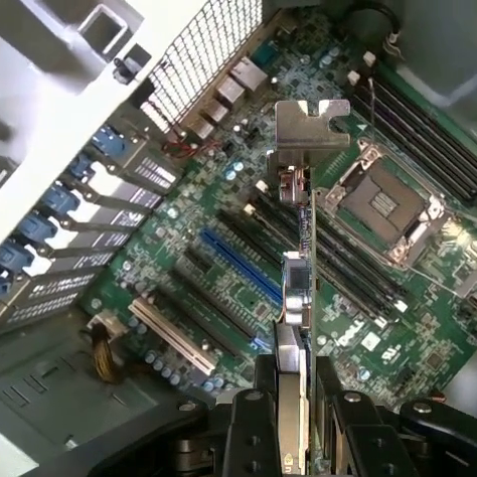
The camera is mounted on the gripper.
the motherboard at pixel (433,242) depth: 0.33 m
the processor chip at pixel (386,205) aperture needed: 0.06 m
the processor chip at pixel (386,205) depth estimate: 0.33 m
